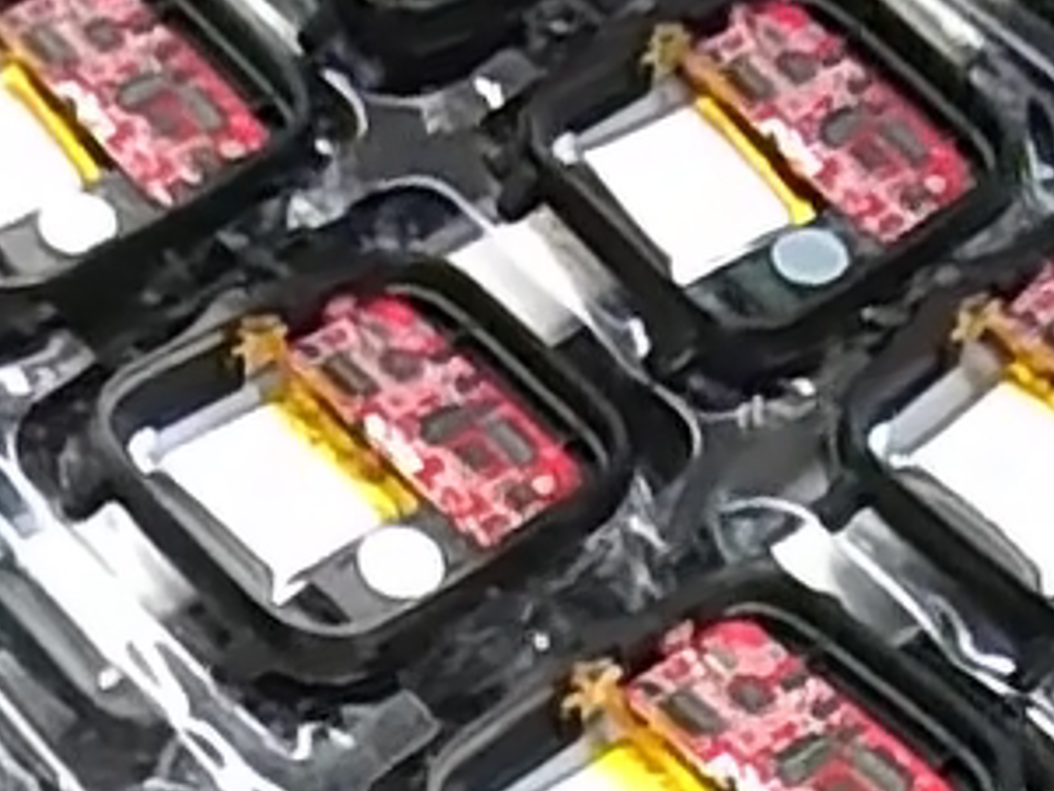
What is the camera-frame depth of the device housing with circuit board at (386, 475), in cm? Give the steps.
Opposite edges: (198, 329), (504, 593)
Real size across the view ≈ 3.8 cm
Size in the image = √((504 − 198)² + (593 − 329)²) = 404 px
Focal length ≈ 1950 px
Distance from the camera = focal length × real size / size in the image = 1950 × 3.8 / 404 = 18.3 cm
